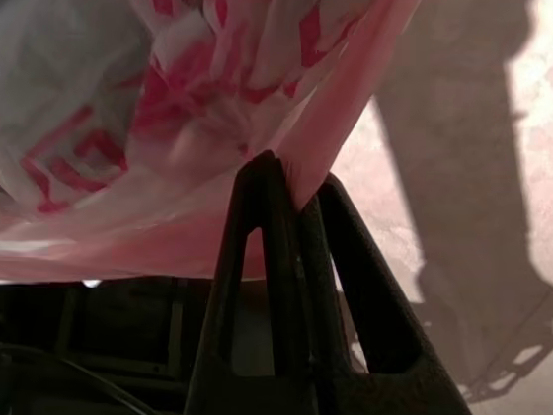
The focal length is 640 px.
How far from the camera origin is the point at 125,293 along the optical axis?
0.47 meters

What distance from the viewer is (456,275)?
23.43 inches

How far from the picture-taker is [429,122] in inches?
18.44

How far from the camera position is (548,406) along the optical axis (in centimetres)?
78.2

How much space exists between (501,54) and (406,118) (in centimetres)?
7.6

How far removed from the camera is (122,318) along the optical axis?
1.495ft

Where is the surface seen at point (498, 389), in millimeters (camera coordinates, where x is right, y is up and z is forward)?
(255, -210, 747)

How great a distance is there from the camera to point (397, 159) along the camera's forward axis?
492mm

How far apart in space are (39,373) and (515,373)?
1.779 feet

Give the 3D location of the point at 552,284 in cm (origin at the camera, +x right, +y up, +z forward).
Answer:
(25.8, -7.2, 60.8)

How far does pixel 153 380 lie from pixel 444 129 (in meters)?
0.27

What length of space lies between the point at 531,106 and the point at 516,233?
13.7 centimetres

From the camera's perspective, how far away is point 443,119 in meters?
0.47

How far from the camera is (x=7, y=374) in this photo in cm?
36.5

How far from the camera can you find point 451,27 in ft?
1.36

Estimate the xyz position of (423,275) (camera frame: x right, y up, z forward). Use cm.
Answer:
(13.4, -6.2, 59.4)
